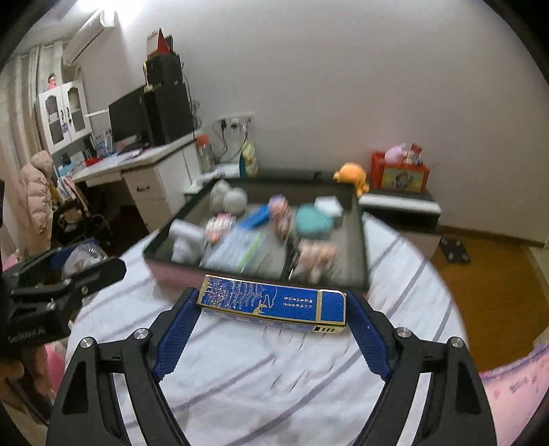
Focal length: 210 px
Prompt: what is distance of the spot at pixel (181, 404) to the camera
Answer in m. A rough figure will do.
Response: 0.15 m

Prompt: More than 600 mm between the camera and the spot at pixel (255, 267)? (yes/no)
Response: no

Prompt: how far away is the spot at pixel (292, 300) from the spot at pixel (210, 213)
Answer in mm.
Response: 339 mm

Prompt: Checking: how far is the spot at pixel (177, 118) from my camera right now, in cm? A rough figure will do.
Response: 108 cm

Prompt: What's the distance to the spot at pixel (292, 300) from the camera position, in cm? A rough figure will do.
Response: 10 cm

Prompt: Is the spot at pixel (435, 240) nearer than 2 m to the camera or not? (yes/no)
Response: yes

